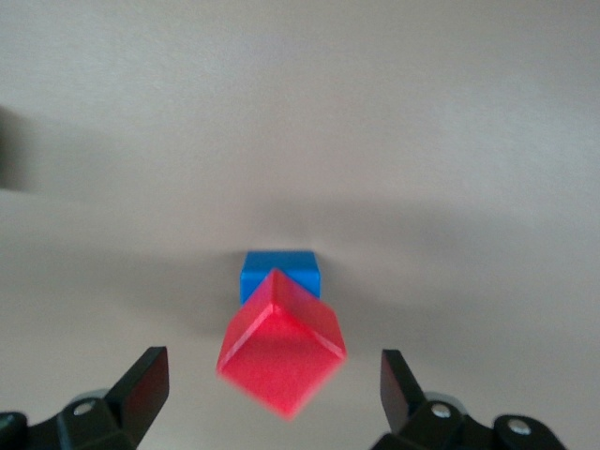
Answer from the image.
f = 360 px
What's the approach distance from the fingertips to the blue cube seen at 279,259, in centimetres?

Roughly 9.1 cm ahead of the tips.

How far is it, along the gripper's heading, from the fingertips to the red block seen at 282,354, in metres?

About 0.017 m along the axis.

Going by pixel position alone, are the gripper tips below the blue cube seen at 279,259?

Yes.

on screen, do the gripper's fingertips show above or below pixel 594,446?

The gripper's fingertips appear above pixel 594,446 in the photo.

